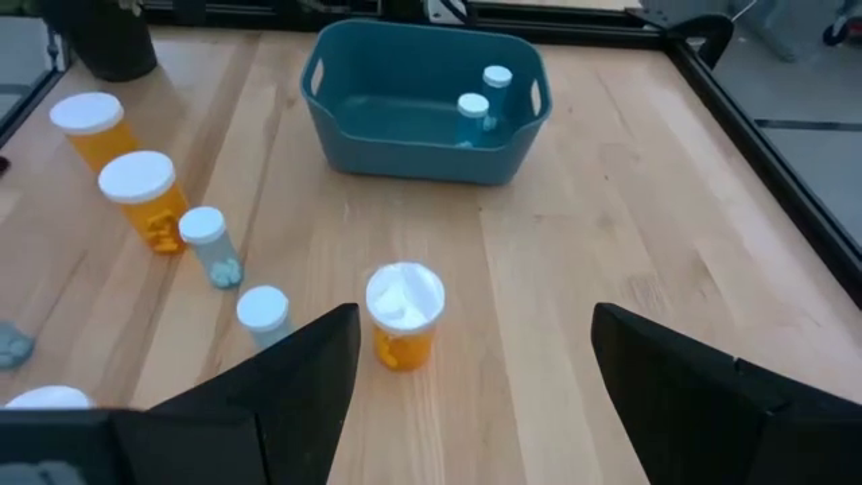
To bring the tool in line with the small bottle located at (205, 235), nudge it left.
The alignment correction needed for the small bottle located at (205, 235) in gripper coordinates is 15cm to the left and 3cm down.
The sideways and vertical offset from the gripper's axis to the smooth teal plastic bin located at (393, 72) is 5cm to the left and 6cm up.
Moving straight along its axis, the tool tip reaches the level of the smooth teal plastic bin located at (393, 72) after 38cm.
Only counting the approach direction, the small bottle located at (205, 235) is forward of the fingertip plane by 16cm.
